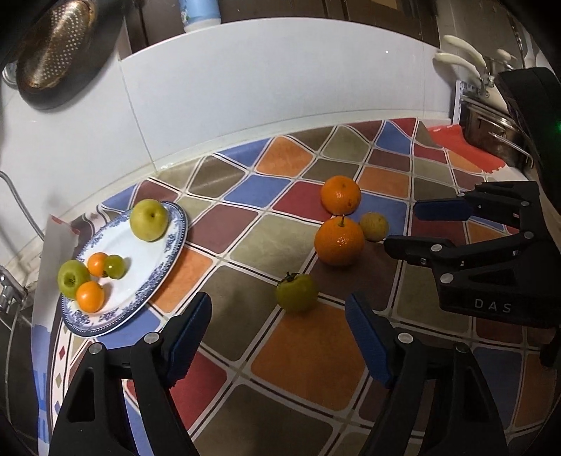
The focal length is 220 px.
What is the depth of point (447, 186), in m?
0.24
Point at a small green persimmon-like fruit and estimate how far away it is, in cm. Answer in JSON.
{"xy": [296, 292], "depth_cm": 13.9}
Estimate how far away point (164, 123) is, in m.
0.26
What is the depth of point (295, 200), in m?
0.25
